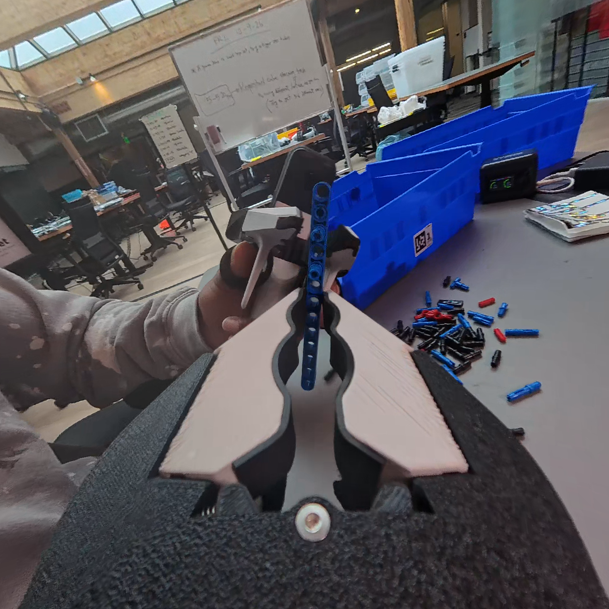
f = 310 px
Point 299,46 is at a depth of 82.4 in.
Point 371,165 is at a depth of 22.6 in.
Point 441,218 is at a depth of 16.3 in.
